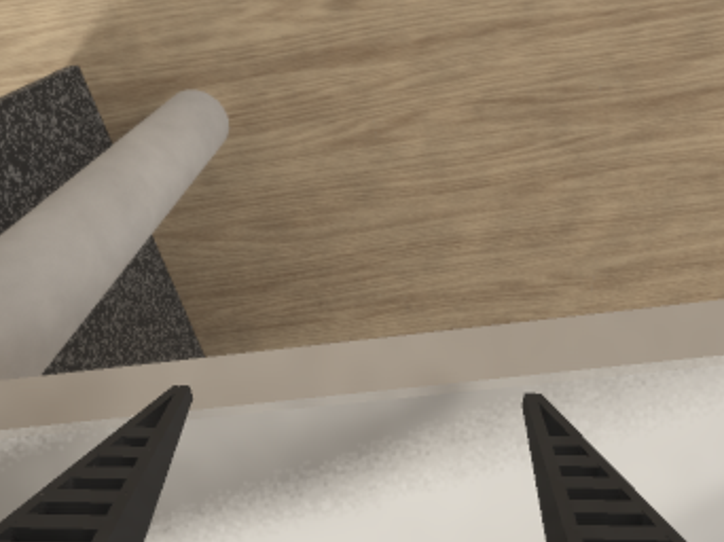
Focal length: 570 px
The photo places the spot at (x=346, y=189) at a depth of 88.0 centimetres.
A straight line from the spot at (x=346, y=189) to the spot at (x=316, y=1) would be 26.4 centimetres long.
The direct distance between the spot at (x=324, y=125) and the spot at (x=360, y=312) works out to 33.4 centimetres.
The spot at (x=346, y=153) sits 84.9 centimetres from the camera.
The depth of the spot at (x=324, y=125) exceeds that of the spot at (x=369, y=496) by 63.0 centimetres.
